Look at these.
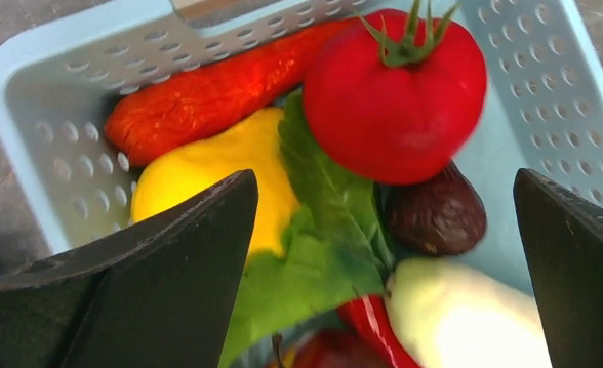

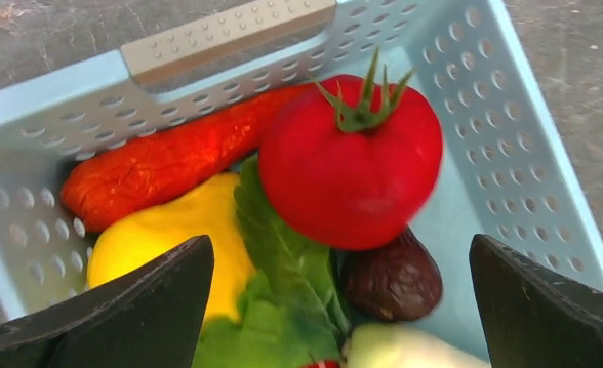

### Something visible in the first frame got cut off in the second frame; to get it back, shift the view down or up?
down

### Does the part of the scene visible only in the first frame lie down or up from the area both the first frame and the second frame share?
down

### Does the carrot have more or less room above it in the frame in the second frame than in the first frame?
more

